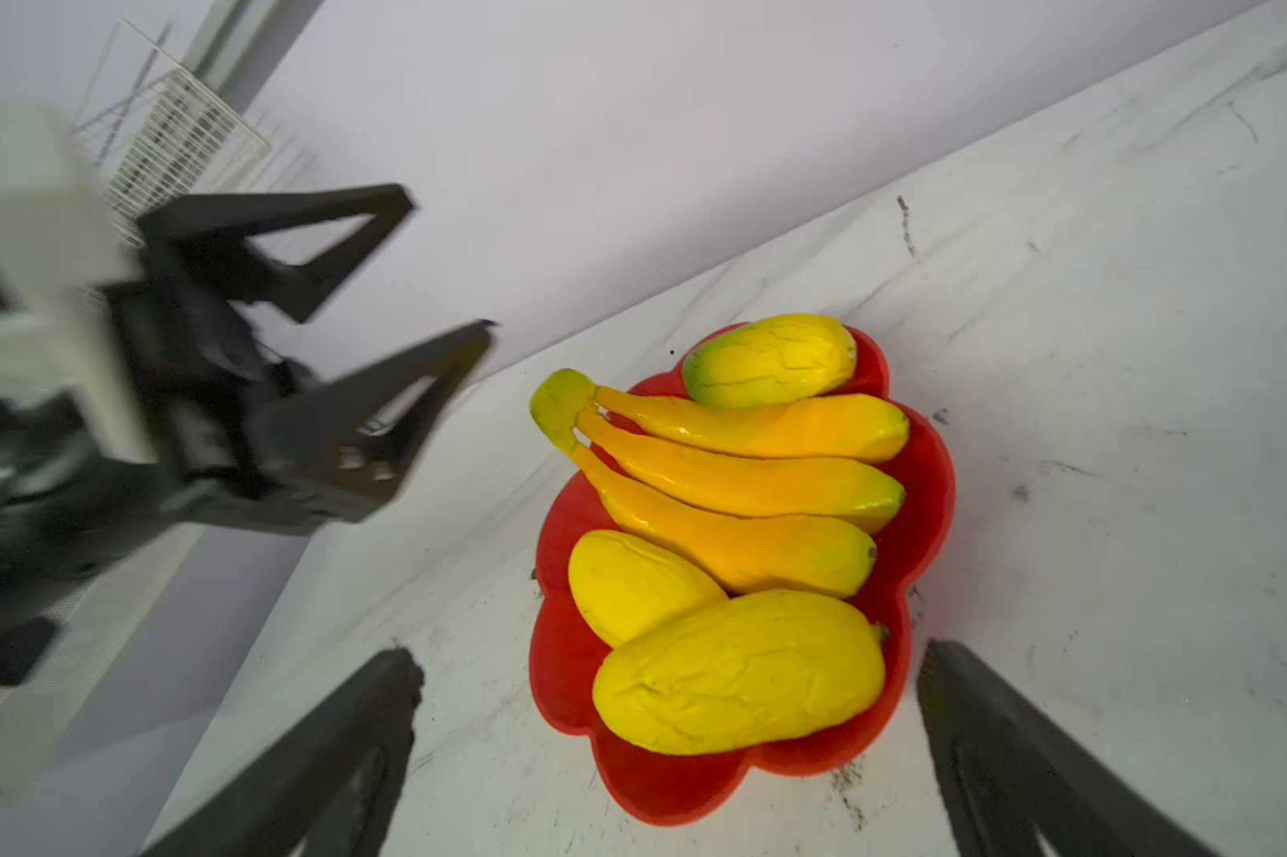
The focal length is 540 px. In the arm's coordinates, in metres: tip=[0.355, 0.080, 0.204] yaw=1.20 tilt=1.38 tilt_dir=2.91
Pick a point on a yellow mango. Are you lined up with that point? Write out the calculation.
Yellow mango: pixel (764, 667)
Going straight down, the gripper lands at: (961, 855)
Gap right in the picture ≈ -0.031 m
Gap up in the picture ≈ 0.044 m
Picture right, in the arm's axes = (cos(yaw), sin(yaw)) = (cos(1.20), sin(1.20)) = (0.362, 0.932)
Picture up, in the arm's axes = (-sin(yaw), cos(yaw)) = (-0.932, 0.362)
Move = gap right * picture right + gap up * picture up = -0.031 * (0.362, 0.932) + 0.044 * (-0.932, 0.362) = (-0.052, -0.013) m
Goal = tip + move = (0.355, 0.080) + (-0.052, -0.013) = (0.303, 0.067) m
Length of the move = sqrt((-0.052)^2 + (-0.013)^2) = 0.054 m
Lined up (within 0.02 m)? 0.054 >= 0.02, so no
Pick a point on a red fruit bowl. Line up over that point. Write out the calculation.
Red fruit bowl: pixel (669, 790)
Going straight down, the gripper lands at: (961, 855)
Gap right in the picture ≈ -0.096 m
Gap up in the picture ≈ 0.024 m
Picture right, in the arm's axes = (cos(yaw), sin(yaw)) = (cos(1.20), sin(1.20)) = (0.362, 0.932)
Picture up, in the arm's axes = (-sin(yaw), cos(yaw)) = (-0.932, 0.362)
Move = gap right * picture right + gap up * picture up = -0.096 * (0.362, 0.932) + 0.024 * (-0.932, 0.362) = (-0.057, -0.081) m
Goal = tip + move = (0.355, 0.080) + (-0.057, -0.081) = (0.298, -0.001) m
Length of the move = sqrt((-0.057)^2 + (-0.081)^2) = 0.099 m
Lined up before the move (within 0.02 m)? 0.099 >= 0.02, so no
